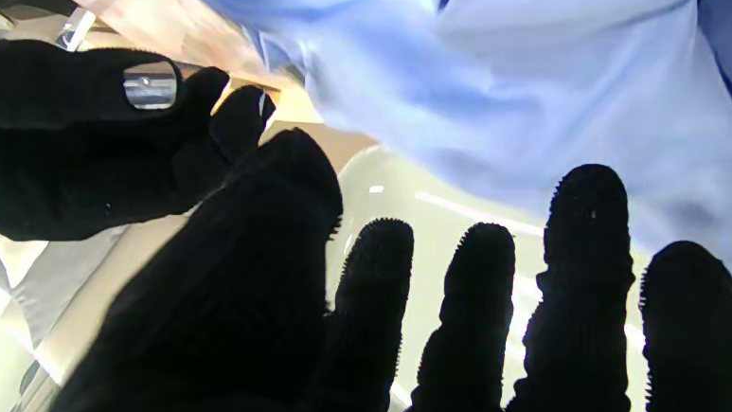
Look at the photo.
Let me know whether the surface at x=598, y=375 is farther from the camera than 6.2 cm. Yes
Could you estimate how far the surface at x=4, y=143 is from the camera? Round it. ~17 cm
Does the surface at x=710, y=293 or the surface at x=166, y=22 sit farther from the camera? The surface at x=166, y=22
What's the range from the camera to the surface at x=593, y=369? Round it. ~10 cm
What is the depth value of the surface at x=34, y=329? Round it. ~62 cm
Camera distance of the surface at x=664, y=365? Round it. ~10 cm
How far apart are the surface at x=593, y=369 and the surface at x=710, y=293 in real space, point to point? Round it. ~3 cm
